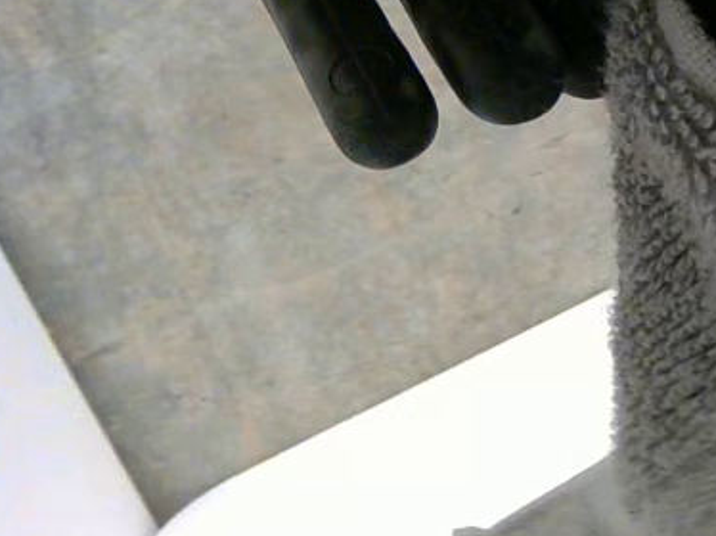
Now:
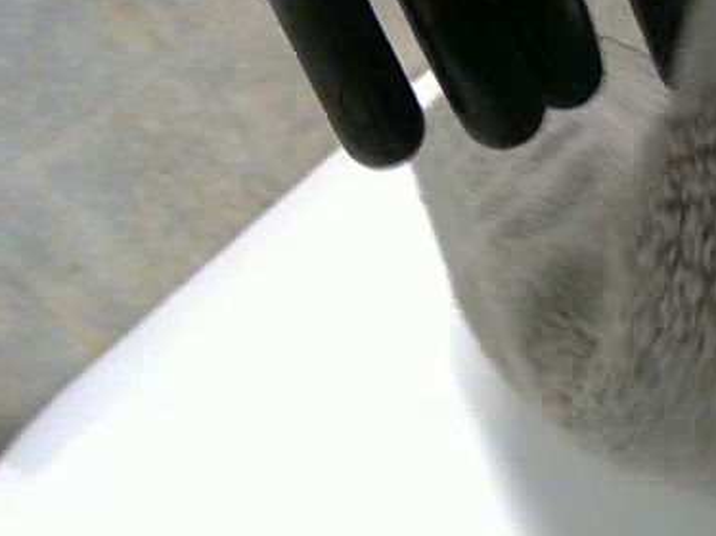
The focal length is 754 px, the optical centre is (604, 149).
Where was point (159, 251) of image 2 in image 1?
[334, 389]
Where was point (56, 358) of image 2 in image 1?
[227, 453]
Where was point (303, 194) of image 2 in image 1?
[461, 378]
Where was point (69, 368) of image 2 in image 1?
[233, 465]
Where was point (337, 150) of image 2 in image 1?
[498, 345]
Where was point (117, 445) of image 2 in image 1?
out of view
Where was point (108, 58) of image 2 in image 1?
[355, 226]
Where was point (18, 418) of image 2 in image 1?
[182, 494]
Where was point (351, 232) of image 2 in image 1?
[501, 444]
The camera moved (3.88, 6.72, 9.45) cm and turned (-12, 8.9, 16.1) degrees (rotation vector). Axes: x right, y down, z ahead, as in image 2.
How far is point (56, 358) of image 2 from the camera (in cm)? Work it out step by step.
Same point in image 1: (227, 453)
Lens distortion: too large to triangulate
Depth by eye ≈ 50.7 cm
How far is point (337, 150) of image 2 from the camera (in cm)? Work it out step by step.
Same point in image 1: (498, 345)
Lens distortion: small
Without the rotation = (498, 345) rotated by (12, -8.9, -16.1) degrees = (419, 225)
Disparity in x = 419 - 337 = 82 px
Pixels from centre = 419 - 604 = -185 px
Depth = (focal length * move right - pixels from centre * move ahead) / disparity = (754 * 3.88 - (-185) * 9.45) / 82 = (2925.52 - (-1748.25)) / 82 = 4673.77 / 82 = 57.0 cm
